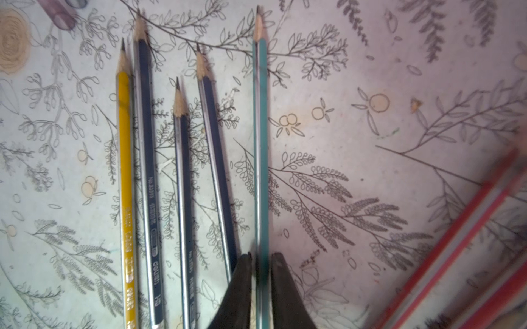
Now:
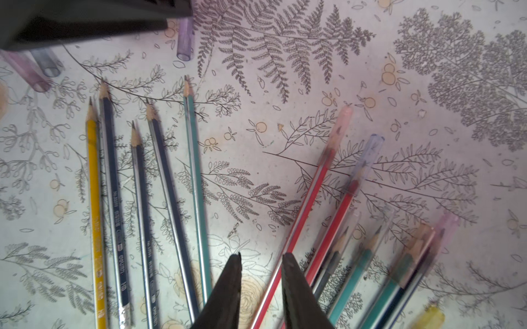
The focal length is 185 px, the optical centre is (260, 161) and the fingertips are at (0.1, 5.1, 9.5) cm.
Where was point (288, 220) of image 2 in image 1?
[403, 263]
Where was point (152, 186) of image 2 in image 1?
[199, 177]
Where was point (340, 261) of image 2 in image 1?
out of view
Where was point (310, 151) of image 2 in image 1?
[468, 155]
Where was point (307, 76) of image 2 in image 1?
[489, 10]
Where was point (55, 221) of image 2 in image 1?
[83, 201]
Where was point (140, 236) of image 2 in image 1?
[181, 241]
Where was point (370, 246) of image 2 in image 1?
out of view
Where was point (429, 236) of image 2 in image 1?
out of view
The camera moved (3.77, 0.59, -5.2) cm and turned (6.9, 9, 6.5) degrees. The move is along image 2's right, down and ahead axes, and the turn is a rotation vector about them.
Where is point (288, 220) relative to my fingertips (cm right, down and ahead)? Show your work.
Same point in image 1: (403, 263)
Lens distortion: small
With the camera's turn undone = (403, 263) rotated by (-6.9, -9, -6.5) degrees = (380, 266)
Disparity in x = 380 - 288 = 92 px
Pixels from centre = 380 - 260 = 120 px
Depth = (focal length * move right - pixels from centre * move ahead) / disparity = (185 * 3.77 - 120 * (-5.2)) / 92 = (697.45 - (-624)) / 92 = 1321.45 / 92 = 14.4 cm
Right of the camera ≈ 2.1 cm
Down from the camera ≈ 4.3 cm
Offset = (right, down, depth) - fingertips = (2.1, 4.3, 14.4) - (0.1, 5.1, 9.5) = (2.0, -0.8, 4.9) cm
Would closing now pinch that exact spot? no
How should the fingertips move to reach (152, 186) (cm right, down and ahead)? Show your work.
Same point in image 1: (199, 177)
Lens distortion: small
With the camera's turn undone = (199, 177) rotated by (-6.9, -9, -6.5) degrees = (167, 211)
Disparity in y = 211 - 186 = 25 px
Pixels from centre = 211 - 161 = 50 px
Depth = (focal length * move down - pixels from centre * move ahead) / disparity = (185 * 0.59 - 50 * (-5.2)) / 25 = (109.15 - (-260)) / 25 = 369.15 / 25 = 14.8 cm
Right of the camera = (x - centre x) * depth / focal length = (152 - 260) * 14.8 / 185 = -8.6 cm
Down from the camera = (y - centre y) * depth / focal length = (186 - 161) * 14.8 / 185 = 2.0 cm
Offset = (right, down, depth) - fingertips = (-8.6, 2.0, 14.8) - (0.1, 5.1, 9.5) = (-8.7, -3.1, 5.3) cm
Would closing now pinch that exact spot? no
